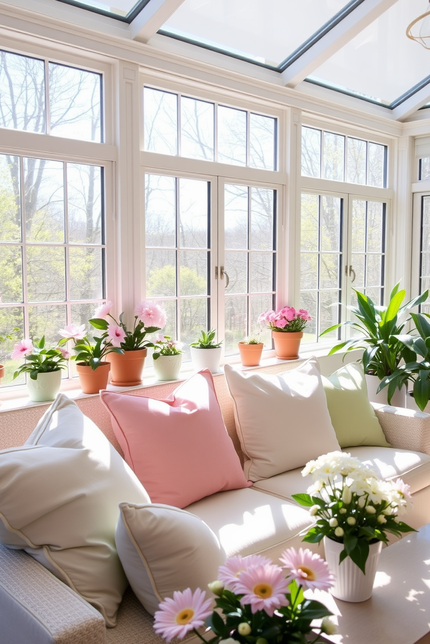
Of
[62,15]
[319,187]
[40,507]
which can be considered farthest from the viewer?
[319,187]

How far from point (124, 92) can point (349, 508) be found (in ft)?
7.68

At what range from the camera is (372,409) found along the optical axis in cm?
319

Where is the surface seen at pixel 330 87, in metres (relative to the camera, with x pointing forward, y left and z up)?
(4.19, -0.84, 1.71)

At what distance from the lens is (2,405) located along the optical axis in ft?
8.31

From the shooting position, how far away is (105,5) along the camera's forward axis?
2.81m

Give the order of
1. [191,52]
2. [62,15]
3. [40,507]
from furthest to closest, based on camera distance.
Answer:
[191,52], [62,15], [40,507]

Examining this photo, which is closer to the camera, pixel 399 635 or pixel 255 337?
pixel 399 635

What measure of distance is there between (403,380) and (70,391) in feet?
7.02

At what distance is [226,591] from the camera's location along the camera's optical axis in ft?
3.87

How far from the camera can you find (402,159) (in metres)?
4.93

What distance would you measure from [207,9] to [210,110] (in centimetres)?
60

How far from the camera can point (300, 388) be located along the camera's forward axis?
288 centimetres

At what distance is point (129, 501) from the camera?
1744mm

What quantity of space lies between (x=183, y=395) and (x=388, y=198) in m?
3.24

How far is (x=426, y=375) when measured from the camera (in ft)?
12.0

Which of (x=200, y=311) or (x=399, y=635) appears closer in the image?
(x=399, y=635)

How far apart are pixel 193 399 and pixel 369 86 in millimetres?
3033

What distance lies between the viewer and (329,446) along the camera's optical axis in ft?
9.12

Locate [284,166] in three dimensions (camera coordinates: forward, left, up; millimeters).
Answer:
(3969, -479, 1073)

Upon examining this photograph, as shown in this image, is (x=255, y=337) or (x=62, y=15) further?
(x=255, y=337)

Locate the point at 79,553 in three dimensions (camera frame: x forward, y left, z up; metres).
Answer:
(1.55, 0.36, -0.62)

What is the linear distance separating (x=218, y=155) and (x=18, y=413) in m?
2.01
